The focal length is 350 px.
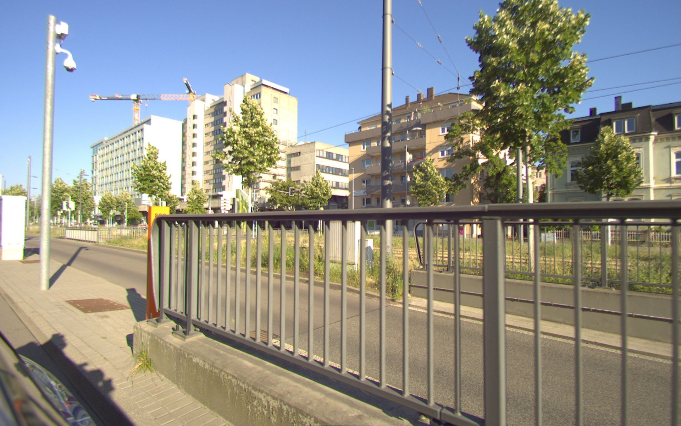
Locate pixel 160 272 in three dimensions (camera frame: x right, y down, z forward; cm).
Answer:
(-504, 171, 1020)

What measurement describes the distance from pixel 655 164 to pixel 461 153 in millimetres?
16434

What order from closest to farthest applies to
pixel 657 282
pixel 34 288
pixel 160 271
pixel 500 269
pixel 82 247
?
pixel 657 282 → pixel 500 269 → pixel 34 288 → pixel 160 271 → pixel 82 247

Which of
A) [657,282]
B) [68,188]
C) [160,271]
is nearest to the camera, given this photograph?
[657,282]

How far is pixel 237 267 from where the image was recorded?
10.5 metres

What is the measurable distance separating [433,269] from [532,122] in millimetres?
4222

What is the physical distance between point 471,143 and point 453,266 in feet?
124

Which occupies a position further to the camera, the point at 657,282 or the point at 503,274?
the point at 503,274

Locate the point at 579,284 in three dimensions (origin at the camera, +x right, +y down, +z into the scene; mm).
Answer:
(4590, 1325, 6655)

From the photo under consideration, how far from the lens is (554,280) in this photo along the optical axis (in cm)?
702

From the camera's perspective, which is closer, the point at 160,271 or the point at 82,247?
the point at 160,271

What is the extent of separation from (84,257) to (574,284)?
1655 centimetres

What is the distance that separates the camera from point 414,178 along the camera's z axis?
47141 millimetres

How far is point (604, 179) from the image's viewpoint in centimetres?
1762

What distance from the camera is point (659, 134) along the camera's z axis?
30756 millimetres

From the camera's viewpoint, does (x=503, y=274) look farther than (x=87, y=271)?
No

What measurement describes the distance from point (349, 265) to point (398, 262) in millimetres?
1325

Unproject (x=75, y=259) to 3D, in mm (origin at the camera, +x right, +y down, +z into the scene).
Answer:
(-9991, 1779, 13582)

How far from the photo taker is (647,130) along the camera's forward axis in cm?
3033

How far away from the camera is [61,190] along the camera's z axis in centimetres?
4086

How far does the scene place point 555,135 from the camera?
34.3m

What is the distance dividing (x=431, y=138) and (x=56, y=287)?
4213cm

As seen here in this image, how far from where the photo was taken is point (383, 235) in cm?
994
